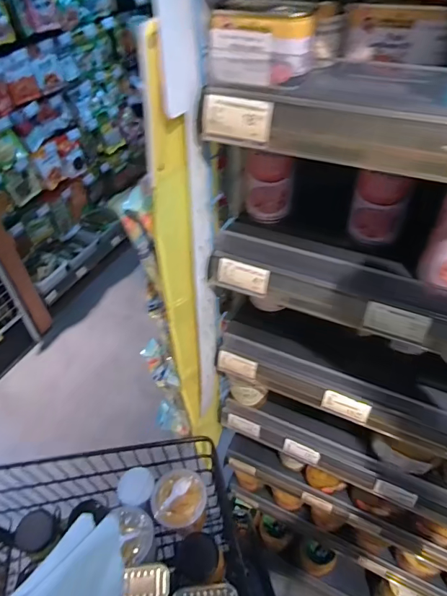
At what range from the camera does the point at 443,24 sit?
1.086 ft

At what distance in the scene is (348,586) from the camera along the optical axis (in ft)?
4.192

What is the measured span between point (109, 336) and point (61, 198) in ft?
2.974

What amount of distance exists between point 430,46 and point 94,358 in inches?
81.07

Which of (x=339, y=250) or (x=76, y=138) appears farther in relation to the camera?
(x=76, y=138)

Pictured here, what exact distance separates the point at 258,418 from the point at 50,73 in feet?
6.693

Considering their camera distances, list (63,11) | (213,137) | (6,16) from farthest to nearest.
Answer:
(63,11) → (6,16) → (213,137)

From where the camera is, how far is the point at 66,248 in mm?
2626

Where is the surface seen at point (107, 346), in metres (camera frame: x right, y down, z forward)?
(-0.611, 0.257, 2.136)

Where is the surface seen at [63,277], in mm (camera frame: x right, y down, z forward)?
(-941, -121, 2384)

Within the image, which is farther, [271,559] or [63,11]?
[63,11]

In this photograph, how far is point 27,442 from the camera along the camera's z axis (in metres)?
1.968

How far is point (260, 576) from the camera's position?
113.9 centimetres

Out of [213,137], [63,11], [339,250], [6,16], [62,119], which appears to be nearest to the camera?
[213,137]

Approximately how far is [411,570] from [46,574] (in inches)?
40.84

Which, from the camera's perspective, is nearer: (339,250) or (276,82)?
(276,82)

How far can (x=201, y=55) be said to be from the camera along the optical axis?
380mm

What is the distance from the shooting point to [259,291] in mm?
526

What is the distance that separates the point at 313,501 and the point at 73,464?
1.790 feet

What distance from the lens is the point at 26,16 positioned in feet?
6.086

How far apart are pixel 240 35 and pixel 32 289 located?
2.085m

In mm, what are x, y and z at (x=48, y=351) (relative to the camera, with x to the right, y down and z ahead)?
(-955, 293, 2208)

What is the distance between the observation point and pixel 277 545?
1.254 m
